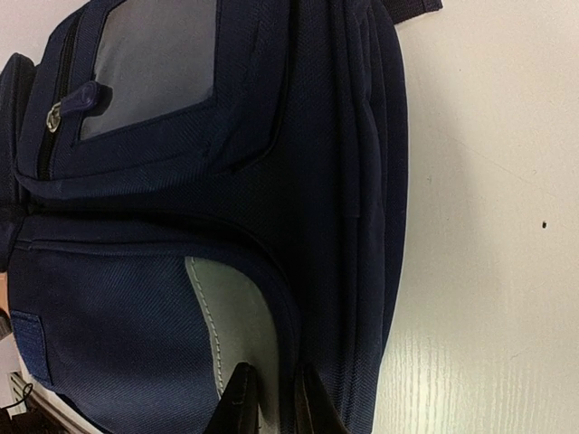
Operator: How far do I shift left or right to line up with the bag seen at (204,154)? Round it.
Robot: 3cm left
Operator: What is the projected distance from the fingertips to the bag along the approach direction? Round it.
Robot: 3cm
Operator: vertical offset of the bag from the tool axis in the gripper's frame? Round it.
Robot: 6cm up
